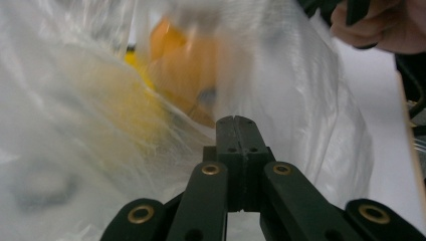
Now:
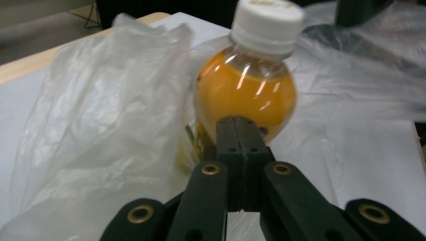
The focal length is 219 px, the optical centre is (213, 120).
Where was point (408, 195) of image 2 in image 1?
[387, 156]
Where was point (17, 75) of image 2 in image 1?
out of view
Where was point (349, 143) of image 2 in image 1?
[332, 108]
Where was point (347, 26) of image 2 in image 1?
moved
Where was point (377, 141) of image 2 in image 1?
[361, 105]
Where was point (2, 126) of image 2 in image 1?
out of view
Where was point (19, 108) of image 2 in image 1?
out of view
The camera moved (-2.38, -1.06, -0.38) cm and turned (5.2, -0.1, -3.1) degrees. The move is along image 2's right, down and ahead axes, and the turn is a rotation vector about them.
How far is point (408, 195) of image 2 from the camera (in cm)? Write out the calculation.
Match in image 1: (387, 156)
Lens distortion: small
With the camera's turn undone = (387, 156) rotated by (-5.2, 0.1, 3.1) degrees = (389, 187)
Shift in x = 389 - 408 = -19 px
Pixels from centre = 389 - 213 = 176 px
Depth = (focal length * move right - pixels from centre * move ahead) / shift = (219 * (-2.38) - 176 * (-0.38)) / (-19) = (-521.22 - (-66.88)) / (-19) = -454.34 / (-19) = 23.9 cm
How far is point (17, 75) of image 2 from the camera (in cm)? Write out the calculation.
Match in image 1: out of view, so can't triangulate
Estimated depth: about 28.4 cm
